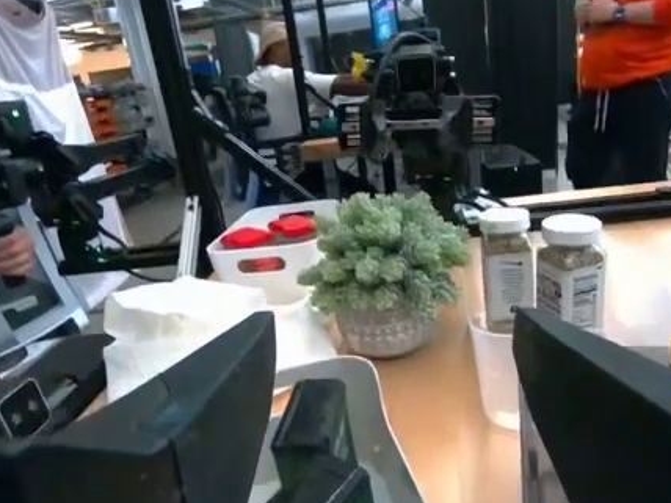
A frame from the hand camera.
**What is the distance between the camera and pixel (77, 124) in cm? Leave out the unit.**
359.6

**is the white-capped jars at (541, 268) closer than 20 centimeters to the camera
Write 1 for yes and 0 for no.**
0

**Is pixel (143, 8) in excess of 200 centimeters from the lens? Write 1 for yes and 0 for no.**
0

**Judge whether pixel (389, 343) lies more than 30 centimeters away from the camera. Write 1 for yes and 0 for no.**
1

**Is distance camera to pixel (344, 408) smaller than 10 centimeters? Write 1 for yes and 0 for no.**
0

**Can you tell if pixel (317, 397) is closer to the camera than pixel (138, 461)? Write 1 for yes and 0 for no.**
0

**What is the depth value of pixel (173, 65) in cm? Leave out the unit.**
72.6

